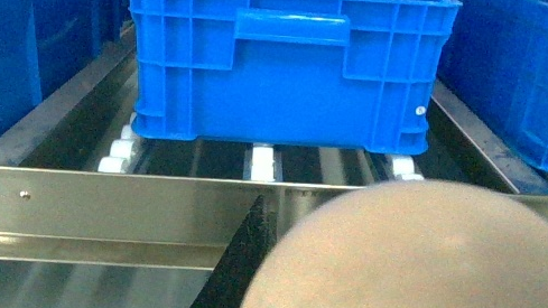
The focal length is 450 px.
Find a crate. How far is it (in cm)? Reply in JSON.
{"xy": [304, 48], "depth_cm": 42.6}
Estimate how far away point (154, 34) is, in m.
0.421
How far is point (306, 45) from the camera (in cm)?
42.4
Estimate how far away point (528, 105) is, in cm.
47.0
